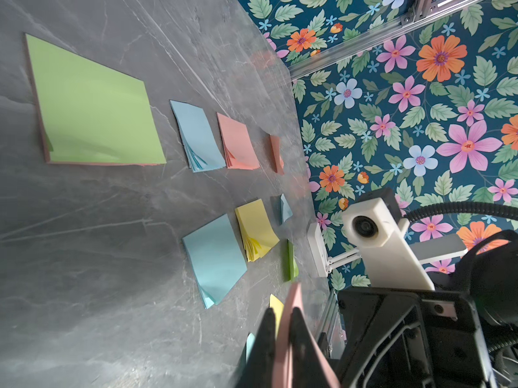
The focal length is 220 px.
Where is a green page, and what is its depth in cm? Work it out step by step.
Position in the image: (93, 101)
Opposite edges: (39, 109), (145, 89)
Apparent size = √((145 − 39)² + (109 − 89)²) = 108 px
Real size ≈ 8.4 cm
Distance = focal length × real size / apparent size = 220 × 8.4 / 108 = 17.1 cm
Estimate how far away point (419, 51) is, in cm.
63.6
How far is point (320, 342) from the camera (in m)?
0.525
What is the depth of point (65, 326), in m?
0.129
